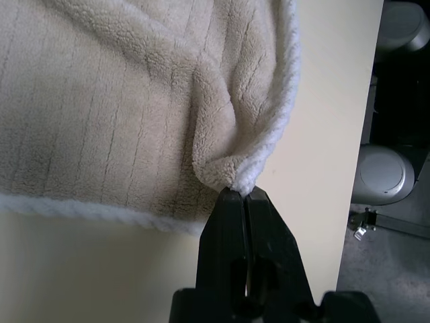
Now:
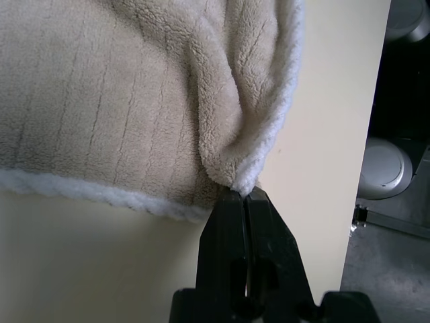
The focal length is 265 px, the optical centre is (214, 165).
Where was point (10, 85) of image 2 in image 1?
[39, 126]
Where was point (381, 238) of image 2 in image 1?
[392, 241]
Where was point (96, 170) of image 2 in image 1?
[111, 195]
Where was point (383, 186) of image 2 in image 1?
[385, 192]
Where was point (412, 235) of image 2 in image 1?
[425, 237]
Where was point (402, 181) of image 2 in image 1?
[404, 187]
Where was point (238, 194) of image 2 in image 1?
on the gripper
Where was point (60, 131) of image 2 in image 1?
[80, 162]
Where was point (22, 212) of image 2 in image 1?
[50, 233]
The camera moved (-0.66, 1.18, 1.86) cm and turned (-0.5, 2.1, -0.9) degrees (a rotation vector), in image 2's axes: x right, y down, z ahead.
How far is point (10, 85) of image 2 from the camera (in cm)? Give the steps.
Same point in image 1: (39, 126)
Lens distortion: small
Without the rotation = (39, 126) rotated by (0.5, -2.1, 0.9) degrees = (25, 120)
Parallax in y = 120 - 85 = 35 px
Pixels from centre = 120 - 165 = -45 px
Depth = (focal length × move down - pixels from centre × move ahead) / parallax = (265 × 1.18 - (-45) × 1.86) / 35 = (312.7 - (-83.7)) / 35 = 396.4 / 35 = 11.3 cm
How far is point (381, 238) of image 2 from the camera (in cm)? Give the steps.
Same point in image 1: (392, 241)
Lens distortion: small
Without the rotation = (392, 241) rotated by (0.5, -2.1, 0.9) degrees = (377, 239)
Parallax in x = 377 - 381 = -4 px, too small to triangulate
Depth by eye ≈ 112.2 cm
